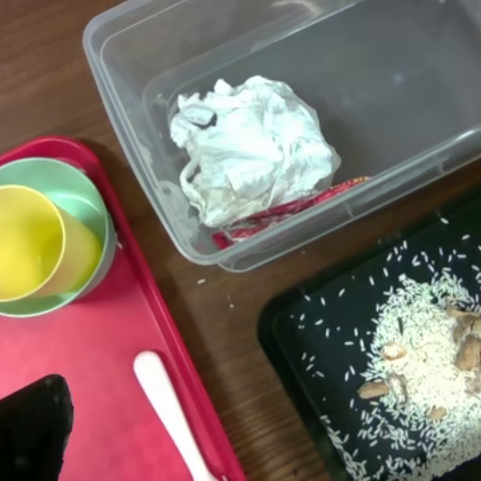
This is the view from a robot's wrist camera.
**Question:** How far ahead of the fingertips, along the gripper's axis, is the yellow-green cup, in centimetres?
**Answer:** 21.9

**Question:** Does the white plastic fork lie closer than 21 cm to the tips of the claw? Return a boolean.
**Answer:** false

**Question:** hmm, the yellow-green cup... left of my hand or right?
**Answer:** left

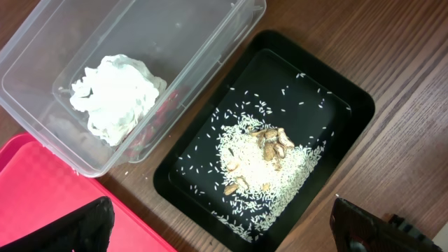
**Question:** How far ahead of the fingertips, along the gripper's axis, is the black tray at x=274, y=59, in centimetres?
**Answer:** 27.6

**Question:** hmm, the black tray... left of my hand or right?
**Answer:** right

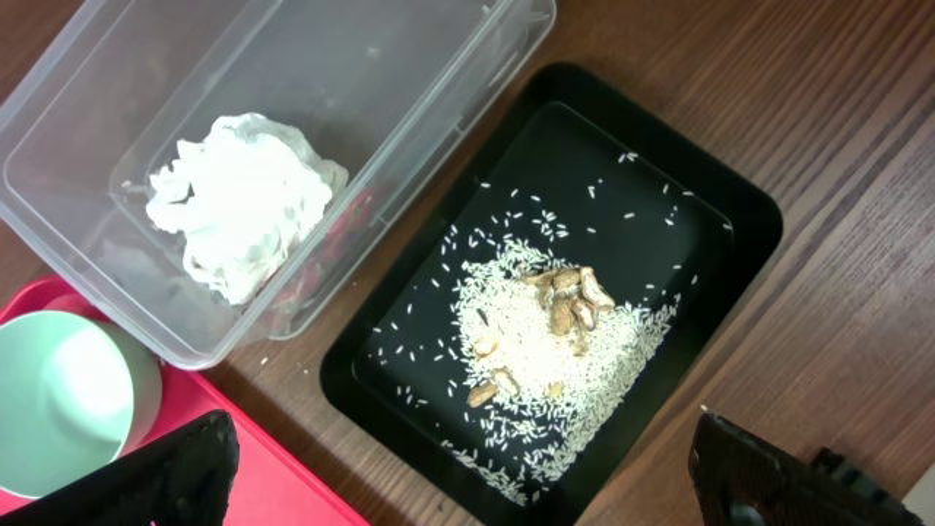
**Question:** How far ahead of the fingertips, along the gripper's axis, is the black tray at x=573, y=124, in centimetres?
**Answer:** 27.6

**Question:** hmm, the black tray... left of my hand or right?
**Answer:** right

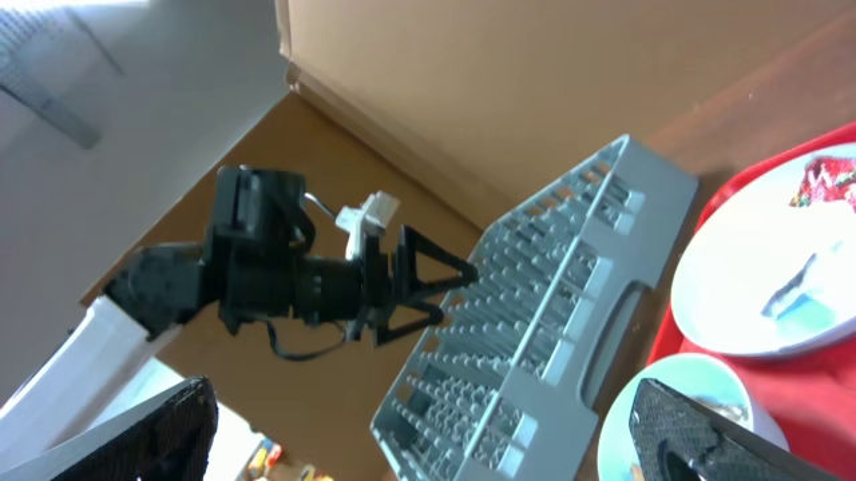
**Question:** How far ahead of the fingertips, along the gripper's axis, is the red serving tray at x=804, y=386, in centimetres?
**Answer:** 13.8

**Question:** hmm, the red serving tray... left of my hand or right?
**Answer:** right

